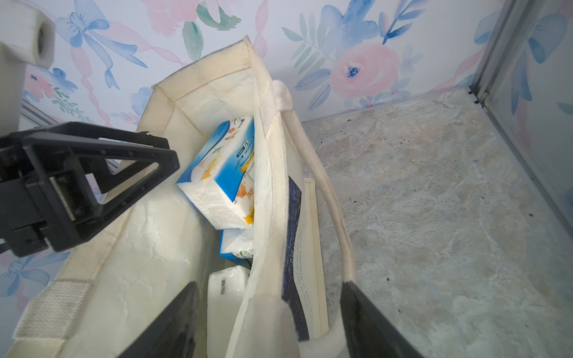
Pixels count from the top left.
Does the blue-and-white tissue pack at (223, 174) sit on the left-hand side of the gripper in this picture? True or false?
true
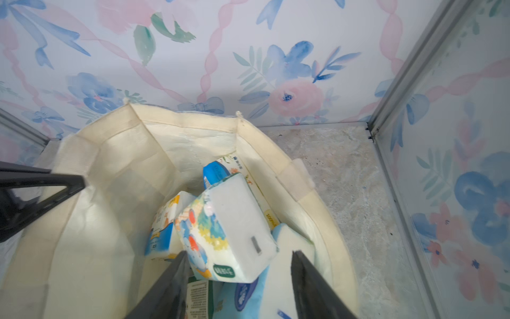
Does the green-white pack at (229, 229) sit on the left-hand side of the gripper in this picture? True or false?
true
